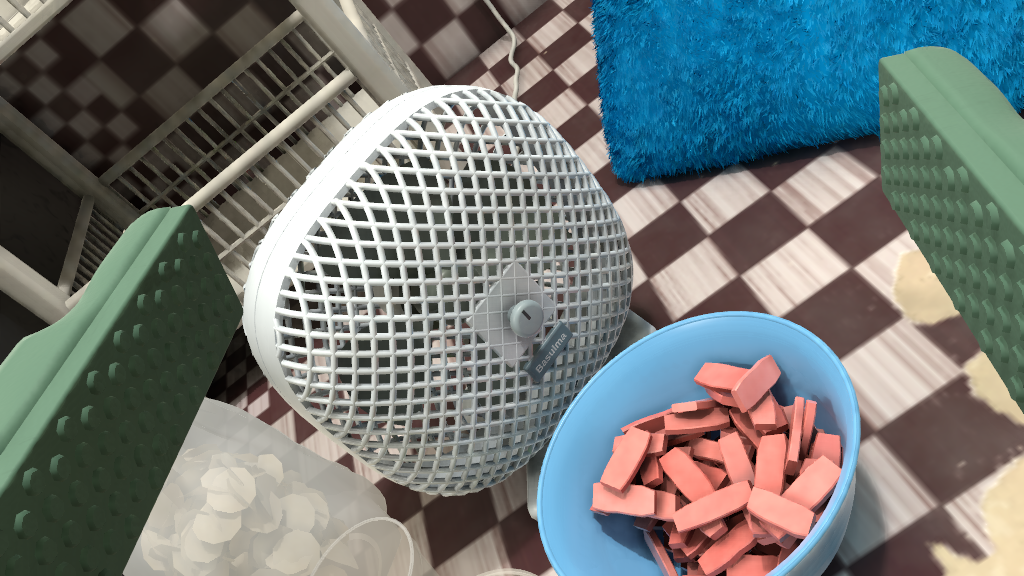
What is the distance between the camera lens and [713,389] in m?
0.561

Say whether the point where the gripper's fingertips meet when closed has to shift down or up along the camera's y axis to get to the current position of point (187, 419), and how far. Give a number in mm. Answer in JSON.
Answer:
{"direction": "down", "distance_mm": 33}

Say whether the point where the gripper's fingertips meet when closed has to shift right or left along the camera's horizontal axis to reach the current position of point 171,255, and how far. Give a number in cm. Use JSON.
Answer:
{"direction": "left", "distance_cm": 5.4}

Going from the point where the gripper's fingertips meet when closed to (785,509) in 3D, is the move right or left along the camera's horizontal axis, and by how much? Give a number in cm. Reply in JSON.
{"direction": "right", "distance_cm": 13.5}

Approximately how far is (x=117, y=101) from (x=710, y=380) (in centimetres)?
89.5

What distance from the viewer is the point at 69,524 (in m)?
0.105

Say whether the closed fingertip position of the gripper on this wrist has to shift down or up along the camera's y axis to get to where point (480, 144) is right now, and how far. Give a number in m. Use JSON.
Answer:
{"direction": "up", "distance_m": 0.071}

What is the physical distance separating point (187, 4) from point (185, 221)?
3.544 feet

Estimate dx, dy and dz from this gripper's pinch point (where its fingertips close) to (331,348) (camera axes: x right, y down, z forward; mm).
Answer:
(-105, 48, 380)

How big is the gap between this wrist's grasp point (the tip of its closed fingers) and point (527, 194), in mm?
425

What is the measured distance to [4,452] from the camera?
0.335 feet

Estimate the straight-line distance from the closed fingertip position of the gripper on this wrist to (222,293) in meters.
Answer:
0.053

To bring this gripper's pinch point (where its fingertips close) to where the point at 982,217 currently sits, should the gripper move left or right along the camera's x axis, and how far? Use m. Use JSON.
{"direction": "right", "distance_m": 0.048}

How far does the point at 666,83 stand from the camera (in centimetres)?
77.2

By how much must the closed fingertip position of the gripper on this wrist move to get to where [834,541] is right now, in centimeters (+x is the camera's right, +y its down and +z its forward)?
(15.9, 14.1, 32.3)

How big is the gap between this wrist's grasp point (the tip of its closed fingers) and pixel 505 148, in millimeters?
900

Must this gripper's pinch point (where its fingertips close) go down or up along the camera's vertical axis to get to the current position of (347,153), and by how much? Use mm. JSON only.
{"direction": "up", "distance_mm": 68}

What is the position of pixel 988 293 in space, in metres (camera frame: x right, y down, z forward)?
(0.052, 0.001, 0.102)

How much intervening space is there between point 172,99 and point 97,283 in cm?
112.6

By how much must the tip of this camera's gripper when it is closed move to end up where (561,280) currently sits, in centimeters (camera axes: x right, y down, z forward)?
(4.1, 0.8, 67.4)
